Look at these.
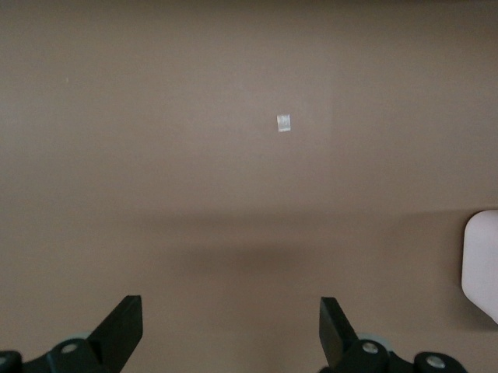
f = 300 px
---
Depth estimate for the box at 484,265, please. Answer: 53.9 cm
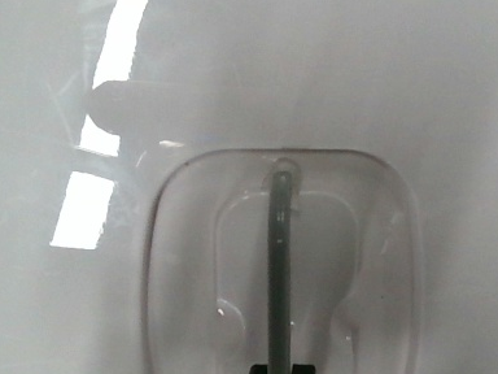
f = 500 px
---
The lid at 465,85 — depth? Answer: 16.9 cm
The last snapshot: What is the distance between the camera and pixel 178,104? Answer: 17.6 cm
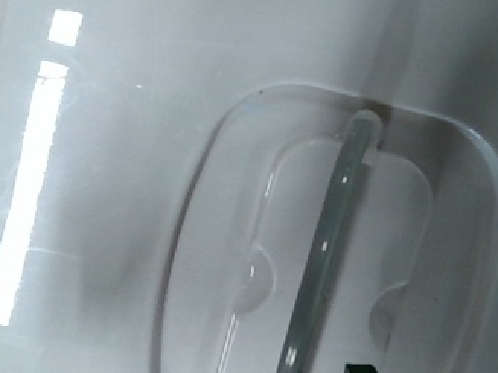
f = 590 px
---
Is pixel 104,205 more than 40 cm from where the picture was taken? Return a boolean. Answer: false
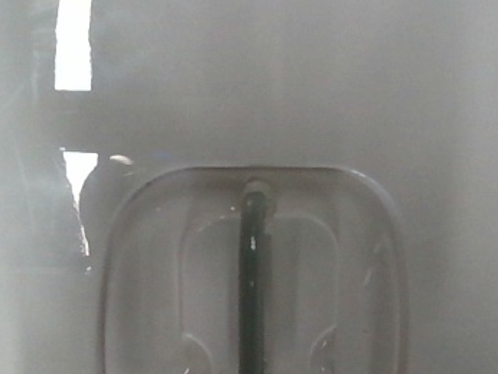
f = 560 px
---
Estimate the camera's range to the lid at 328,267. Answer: 17.8 cm
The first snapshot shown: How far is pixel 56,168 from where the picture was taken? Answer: 58.8 cm
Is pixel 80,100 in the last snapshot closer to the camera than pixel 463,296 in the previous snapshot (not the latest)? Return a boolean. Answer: true
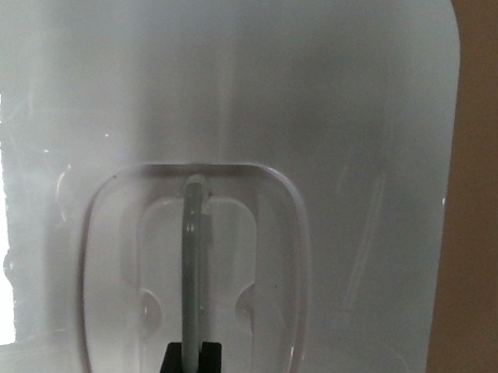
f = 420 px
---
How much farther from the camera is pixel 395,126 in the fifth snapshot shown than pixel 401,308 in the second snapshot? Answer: 7.0 cm
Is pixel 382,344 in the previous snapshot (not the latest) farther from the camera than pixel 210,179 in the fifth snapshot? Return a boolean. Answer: false
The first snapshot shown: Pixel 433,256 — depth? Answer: 61.0 cm
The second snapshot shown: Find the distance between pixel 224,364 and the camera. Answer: 18.4 cm
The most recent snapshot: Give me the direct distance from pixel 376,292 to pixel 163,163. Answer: 15.0 cm
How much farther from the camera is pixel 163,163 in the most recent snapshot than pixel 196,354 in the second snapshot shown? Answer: 3.8 cm
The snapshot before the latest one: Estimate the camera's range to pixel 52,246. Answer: 17.2 cm
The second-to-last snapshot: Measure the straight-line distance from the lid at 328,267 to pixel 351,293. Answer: 1.2 cm
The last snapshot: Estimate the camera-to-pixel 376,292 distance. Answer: 25.8 cm
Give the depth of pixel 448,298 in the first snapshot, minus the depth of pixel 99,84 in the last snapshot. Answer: 41.3 cm
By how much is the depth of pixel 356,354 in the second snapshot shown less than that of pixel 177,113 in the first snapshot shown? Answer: 39.0 cm
